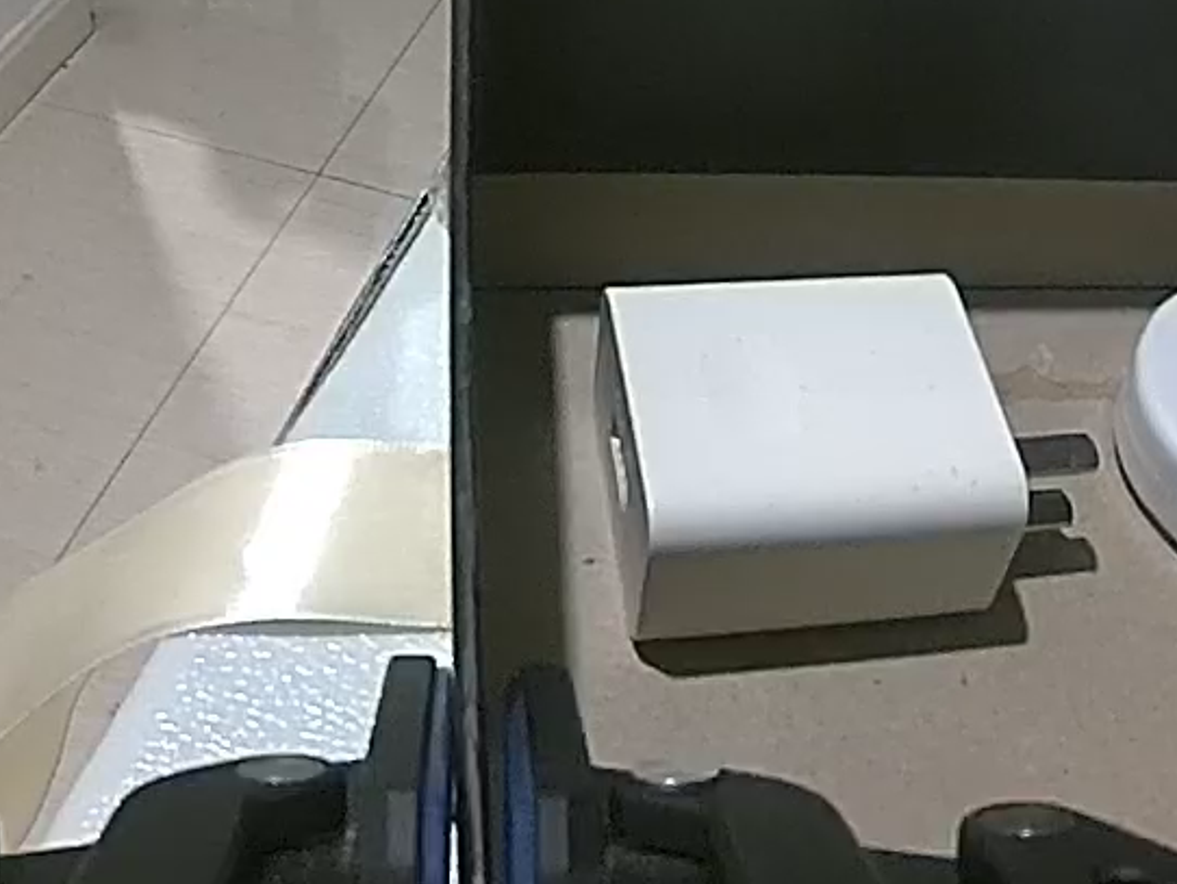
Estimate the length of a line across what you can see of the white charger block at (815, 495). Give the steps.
Real size ≈ 4.7 cm
Edge pixels: (805, 281), (821, 623)
Size in pixels = √((821 - 805)² + (623 - 281)²) = 342 px
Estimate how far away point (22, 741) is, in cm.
21.9
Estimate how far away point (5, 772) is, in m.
0.218
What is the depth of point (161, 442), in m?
1.191
